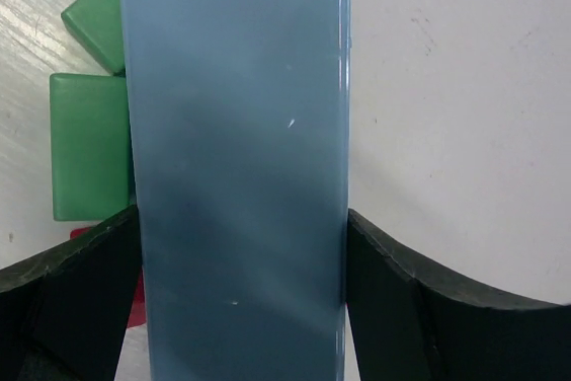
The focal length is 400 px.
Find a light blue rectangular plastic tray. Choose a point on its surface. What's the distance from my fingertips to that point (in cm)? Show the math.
Where the fingertips would meet: at (240, 217), depth ≈ 14.9 cm
Light blue rectangular plastic tray: at (237, 40), depth ≈ 11.6 cm
Forward = object depth - fingertip depth = 11.6 - 14.9 = -3.3 cm
Right of the fingertips ≈ 0.0 cm
Down from the fingertips ≈ -5.6 cm
Total distance = sqrt(forward^2 + right^2 + down^2) = sqrt((-3.3)^2 + 0.0^2 + (-5.6)^2) = 6.5 cm
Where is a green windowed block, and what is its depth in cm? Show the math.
Location: (88, 105)
Edge pixels: (88, 75), (92, 219)
Apparent span = sqrt((92 - 88)^2 + (219 - 75)^2) = 144 px
Real span ≈ 5.8 cm
Distance = focal length * real span / apparent span = 400 * 5.8 / 144 = 16.1 cm
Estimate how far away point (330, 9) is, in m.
0.112
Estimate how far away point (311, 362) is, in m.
0.130
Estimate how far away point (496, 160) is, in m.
0.290
